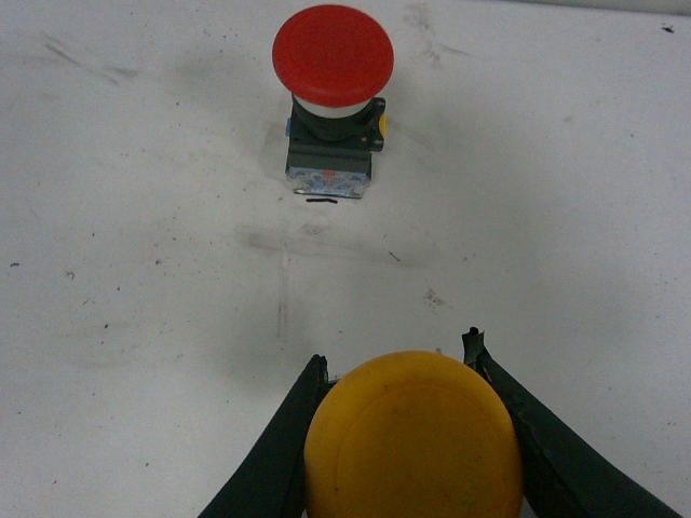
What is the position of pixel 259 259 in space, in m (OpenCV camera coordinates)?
(-0.039, -0.002, 0.194)

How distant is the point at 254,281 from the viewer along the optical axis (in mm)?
191

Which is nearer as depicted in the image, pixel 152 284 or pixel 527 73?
pixel 152 284

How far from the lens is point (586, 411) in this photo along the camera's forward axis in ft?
0.592

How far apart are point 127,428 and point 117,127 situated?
0.142 metres

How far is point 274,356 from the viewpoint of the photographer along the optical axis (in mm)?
181

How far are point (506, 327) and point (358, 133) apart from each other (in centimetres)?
10.5

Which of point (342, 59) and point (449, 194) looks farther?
point (449, 194)

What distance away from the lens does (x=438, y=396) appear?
73 mm

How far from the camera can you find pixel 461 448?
0.070m

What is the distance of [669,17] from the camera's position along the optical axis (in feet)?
0.830

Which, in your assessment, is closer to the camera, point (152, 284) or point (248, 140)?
point (152, 284)

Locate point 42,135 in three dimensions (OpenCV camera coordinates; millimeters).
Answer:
(-148, -63, 208)

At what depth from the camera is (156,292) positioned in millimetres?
187

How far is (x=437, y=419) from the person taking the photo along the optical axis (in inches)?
2.81

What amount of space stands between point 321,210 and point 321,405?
0.137 meters

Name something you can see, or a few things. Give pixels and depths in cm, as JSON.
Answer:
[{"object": "red-capped switch", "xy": [332, 103], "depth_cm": 14.0}, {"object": "yellow button", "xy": [410, 447], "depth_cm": 7.0}]
